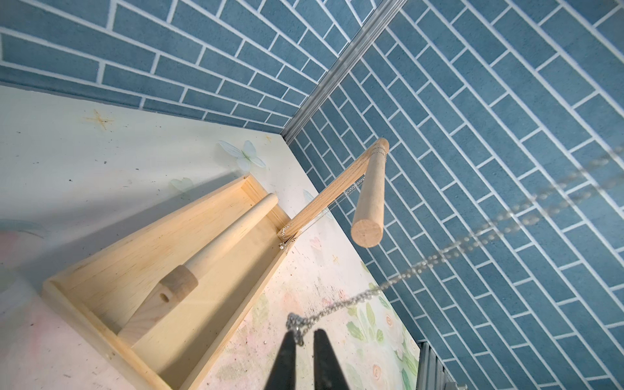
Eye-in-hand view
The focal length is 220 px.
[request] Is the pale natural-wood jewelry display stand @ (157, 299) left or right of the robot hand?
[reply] left
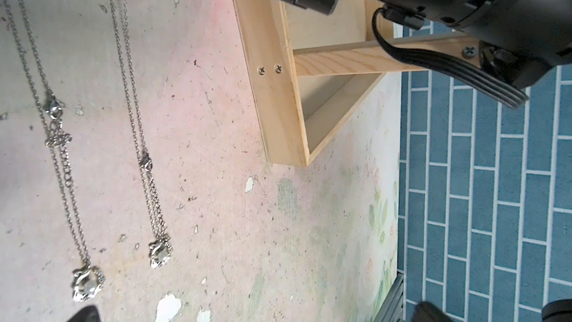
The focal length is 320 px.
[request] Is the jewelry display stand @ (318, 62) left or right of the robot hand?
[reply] right
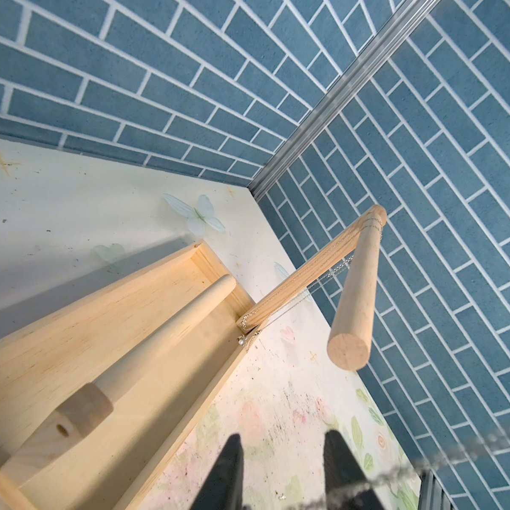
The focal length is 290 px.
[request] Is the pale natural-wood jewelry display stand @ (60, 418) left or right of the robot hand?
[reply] left
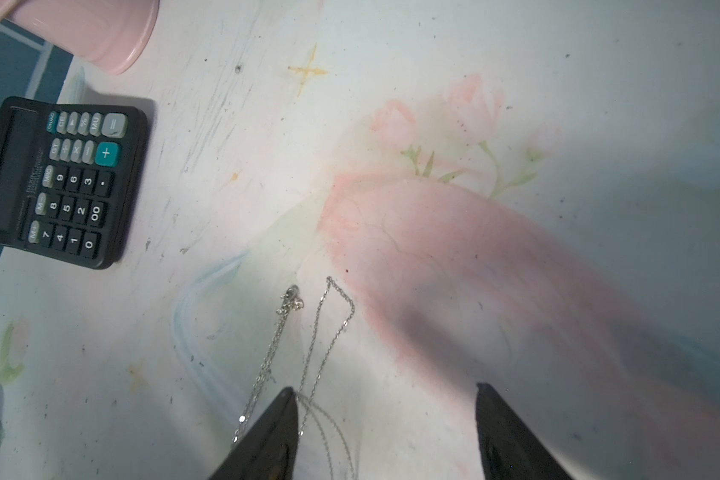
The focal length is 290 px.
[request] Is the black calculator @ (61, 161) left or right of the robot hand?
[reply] left
